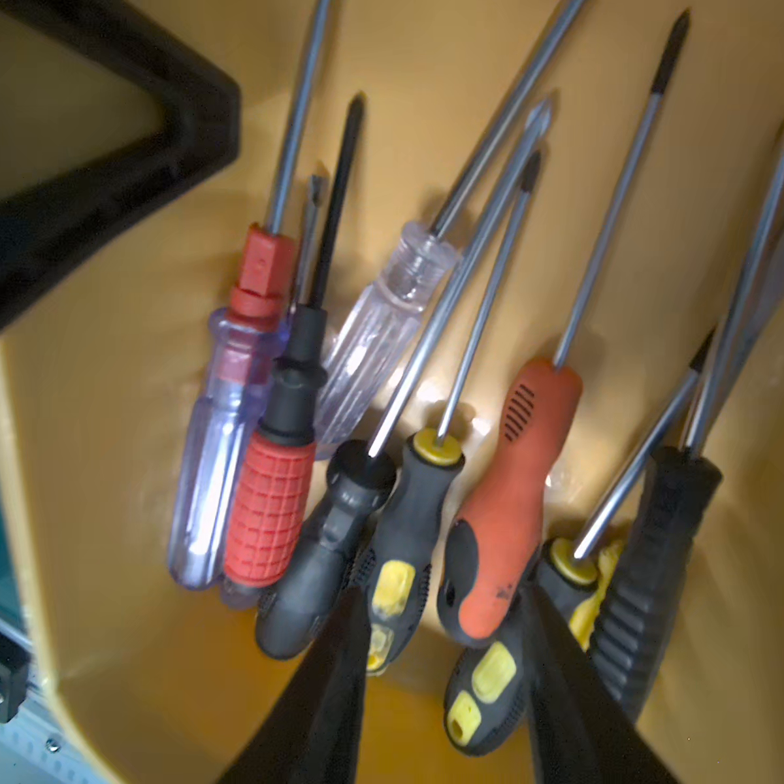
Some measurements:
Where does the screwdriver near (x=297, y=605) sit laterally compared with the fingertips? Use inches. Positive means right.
-1.7
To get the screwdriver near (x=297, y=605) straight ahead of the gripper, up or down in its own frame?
down
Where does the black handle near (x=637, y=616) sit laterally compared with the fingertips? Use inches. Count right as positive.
+2.1
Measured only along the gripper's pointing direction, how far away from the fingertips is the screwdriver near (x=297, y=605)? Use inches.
1.1
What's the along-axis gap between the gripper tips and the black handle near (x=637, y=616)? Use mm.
14
